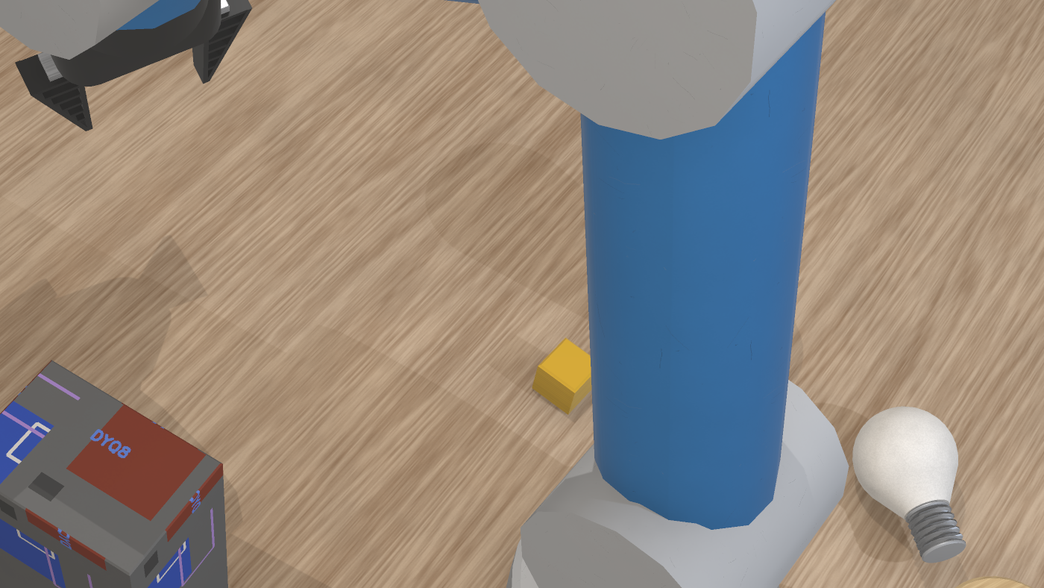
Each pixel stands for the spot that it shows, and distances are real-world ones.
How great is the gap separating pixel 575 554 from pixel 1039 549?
33.4 cm

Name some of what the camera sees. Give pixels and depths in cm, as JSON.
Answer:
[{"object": "bulb", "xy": [912, 475], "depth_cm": 84.6}]

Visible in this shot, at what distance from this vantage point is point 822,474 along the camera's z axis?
0.715m

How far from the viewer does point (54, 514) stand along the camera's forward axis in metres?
0.633

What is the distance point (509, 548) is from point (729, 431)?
0.812 feet

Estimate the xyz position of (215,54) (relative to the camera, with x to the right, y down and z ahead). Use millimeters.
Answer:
(-156, -122, 785)

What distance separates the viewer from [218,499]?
678mm

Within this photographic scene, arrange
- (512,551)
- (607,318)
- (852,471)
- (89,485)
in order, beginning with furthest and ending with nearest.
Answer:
(852,471), (512,551), (89,485), (607,318)

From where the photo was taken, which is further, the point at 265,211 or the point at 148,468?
the point at 265,211

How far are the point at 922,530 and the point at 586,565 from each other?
238mm

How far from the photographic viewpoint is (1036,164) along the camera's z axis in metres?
1.063

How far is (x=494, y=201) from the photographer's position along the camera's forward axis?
978 mm

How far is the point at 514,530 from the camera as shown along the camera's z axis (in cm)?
84.7

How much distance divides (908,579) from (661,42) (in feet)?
1.640

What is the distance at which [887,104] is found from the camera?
42.37 inches

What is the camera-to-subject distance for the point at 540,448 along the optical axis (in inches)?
34.60

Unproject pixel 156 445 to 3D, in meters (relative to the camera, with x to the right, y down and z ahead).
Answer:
(-0.156, 0.064, 0.658)

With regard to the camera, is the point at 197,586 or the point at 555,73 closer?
the point at 555,73
